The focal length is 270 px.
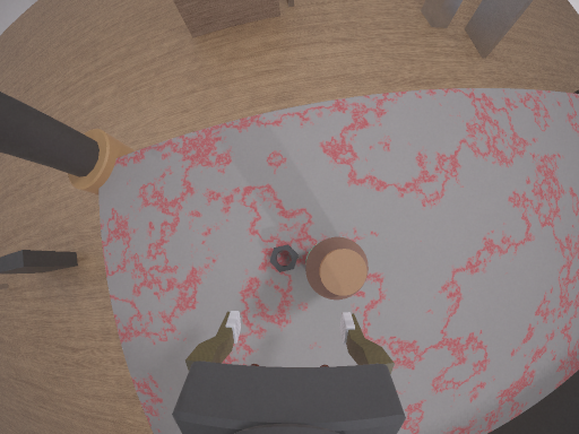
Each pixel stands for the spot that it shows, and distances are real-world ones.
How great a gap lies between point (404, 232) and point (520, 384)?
31.7 centimetres

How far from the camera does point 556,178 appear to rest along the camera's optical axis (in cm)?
27.1

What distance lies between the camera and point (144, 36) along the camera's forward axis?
1473 mm

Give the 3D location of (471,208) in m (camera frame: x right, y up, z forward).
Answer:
(0.219, 0.010, 0.276)

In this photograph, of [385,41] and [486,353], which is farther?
[385,41]

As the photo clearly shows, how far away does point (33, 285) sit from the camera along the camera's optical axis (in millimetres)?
1298

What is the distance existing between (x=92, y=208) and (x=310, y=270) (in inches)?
64.95

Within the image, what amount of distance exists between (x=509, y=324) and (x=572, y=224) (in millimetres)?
207

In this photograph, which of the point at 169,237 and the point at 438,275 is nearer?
the point at 438,275

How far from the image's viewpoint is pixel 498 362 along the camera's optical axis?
0.25 meters

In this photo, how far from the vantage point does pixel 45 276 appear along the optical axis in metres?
1.30

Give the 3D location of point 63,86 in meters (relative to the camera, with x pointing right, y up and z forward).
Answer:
(-1.856, 1.074, 1.491)

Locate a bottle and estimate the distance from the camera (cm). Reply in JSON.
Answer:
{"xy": [336, 268], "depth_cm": 16.7}

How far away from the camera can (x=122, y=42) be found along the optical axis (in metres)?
1.49

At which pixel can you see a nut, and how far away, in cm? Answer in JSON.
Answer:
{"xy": [275, 258], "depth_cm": 27.0}

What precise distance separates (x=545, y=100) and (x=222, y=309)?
602mm

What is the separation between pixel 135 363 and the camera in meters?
0.28

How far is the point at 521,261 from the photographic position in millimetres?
263
